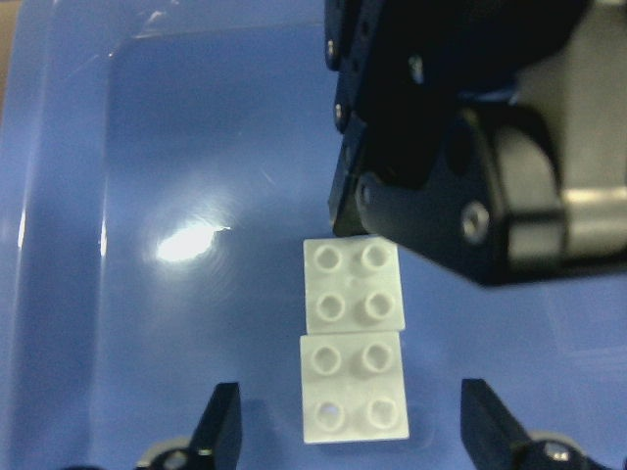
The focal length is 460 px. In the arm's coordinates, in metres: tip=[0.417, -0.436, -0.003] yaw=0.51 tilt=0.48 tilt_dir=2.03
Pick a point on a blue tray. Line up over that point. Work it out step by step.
Blue tray: at (170, 142)
Going straight down, the gripper lands at: (349, 398)
Offset right in the picture ≈ -0.071 m
Offset up in the picture ≈ 0.104 m
Picture right, in the arm's axes = (cos(yaw), sin(yaw)) = (cos(0.51), sin(0.51)) = (0.873, 0.488)
Picture up, in the arm's axes = (-sin(yaw), cos(yaw)) = (-0.488, 0.873)
Move = offset right * picture right + offset up * picture up = -0.071 * (0.873, 0.488) + 0.104 * (-0.488, 0.873) = (-0.113, 0.056) m
New position = tip + move = (0.417, -0.436) + (-0.113, 0.056) = (0.304, -0.380) m
Distance to move = sqrt((-0.113)^2 + 0.056^2) = 0.126 m
Lined up before moving (within 0.02 m)? 0.126 >= 0.02, so no
